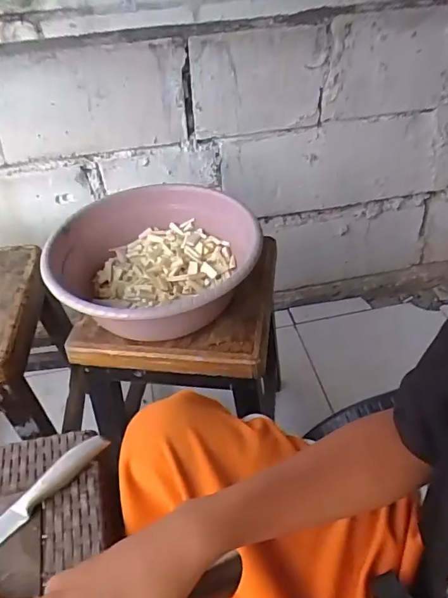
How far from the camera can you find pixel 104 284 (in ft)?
2.417

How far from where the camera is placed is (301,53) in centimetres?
95.2

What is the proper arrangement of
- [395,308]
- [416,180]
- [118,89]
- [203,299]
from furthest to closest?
[395,308] → [416,180] → [118,89] → [203,299]

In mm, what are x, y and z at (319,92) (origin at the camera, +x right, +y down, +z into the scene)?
(208, -450, 1018)

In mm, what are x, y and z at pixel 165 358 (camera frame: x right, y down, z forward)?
(-82, 83, 653)

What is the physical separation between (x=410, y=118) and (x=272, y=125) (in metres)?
0.345

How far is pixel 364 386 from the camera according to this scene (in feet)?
3.728

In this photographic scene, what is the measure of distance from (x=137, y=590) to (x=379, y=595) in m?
0.260

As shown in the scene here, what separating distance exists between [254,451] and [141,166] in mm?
730

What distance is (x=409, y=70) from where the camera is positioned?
1.032 m

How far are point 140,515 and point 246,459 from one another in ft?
0.423

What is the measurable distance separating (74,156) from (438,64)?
2.709 ft

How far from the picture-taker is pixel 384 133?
1.114 meters

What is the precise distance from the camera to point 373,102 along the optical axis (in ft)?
3.476

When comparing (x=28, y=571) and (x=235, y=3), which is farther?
(x=235, y=3)

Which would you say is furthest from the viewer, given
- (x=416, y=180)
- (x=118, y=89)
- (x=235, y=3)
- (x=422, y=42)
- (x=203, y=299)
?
(x=235, y=3)

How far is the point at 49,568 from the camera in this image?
458 mm

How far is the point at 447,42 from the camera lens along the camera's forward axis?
1012mm

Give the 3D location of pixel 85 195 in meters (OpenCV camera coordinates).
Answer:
(-0.313, -0.233, 1.048)

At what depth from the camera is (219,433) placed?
504 millimetres

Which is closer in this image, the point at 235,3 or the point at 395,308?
the point at 395,308

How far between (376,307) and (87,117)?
915mm
